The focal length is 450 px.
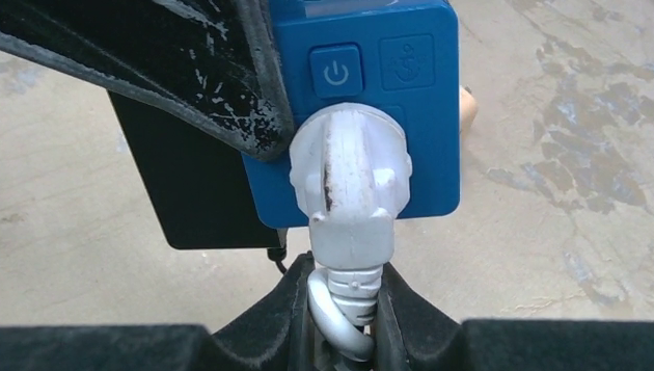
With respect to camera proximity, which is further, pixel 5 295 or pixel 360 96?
pixel 5 295

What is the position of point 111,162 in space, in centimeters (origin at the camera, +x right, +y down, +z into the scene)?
(-15.3, -1.6, 32.9)

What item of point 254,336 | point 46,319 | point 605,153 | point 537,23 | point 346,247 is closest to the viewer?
point 254,336

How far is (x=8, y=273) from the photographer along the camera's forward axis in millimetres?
290

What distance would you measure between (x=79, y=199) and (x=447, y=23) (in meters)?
0.293

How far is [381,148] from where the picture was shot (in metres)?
0.107

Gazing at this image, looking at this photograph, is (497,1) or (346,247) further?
(497,1)

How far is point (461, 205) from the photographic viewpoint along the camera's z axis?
311 millimetres

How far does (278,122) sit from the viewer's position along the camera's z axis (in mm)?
109

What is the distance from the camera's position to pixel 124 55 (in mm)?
98

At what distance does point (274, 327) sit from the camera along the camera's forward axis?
83mm

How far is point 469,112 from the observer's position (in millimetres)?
283

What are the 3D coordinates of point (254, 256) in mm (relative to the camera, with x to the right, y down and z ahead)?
(-46, 45, 295)

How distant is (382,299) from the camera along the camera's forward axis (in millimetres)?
100

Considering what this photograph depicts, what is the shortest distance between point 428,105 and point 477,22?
0.332m

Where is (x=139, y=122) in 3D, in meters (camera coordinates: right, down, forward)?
(-0.057, -0.020, 0.141)

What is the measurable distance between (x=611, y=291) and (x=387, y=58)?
0.864 ft

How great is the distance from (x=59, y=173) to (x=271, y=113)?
0.279 metres

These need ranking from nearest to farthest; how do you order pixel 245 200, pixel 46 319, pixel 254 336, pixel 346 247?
pixel 254 336 < pixel 346 247 < pixel 245 200 < pixel 46 319

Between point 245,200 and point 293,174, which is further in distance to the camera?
point 245,200

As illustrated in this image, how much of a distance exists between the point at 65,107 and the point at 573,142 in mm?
391

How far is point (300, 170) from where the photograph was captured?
111mm

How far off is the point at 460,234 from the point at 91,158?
265 millimetres
